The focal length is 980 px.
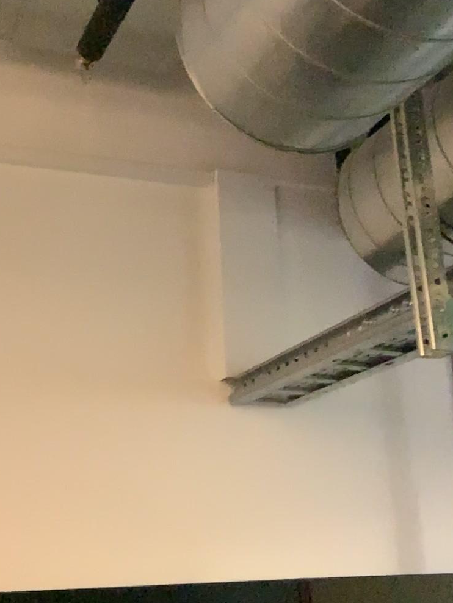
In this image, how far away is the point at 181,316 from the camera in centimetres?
274

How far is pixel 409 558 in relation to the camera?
280 cm

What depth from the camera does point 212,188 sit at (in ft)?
9.41

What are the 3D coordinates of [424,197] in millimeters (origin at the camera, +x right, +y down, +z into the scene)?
(413, -218, 2038)

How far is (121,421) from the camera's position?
2.59 meters

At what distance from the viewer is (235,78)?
1449 millimetres

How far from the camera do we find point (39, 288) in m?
2.59

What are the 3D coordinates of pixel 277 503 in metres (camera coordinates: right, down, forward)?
(0.14, 0.54, 2.69)

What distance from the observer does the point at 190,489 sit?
2.61 metres

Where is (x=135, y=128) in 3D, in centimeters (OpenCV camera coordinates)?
(-27, -51, 284)

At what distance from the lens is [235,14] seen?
1.39 m

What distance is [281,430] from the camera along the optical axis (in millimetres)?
2755
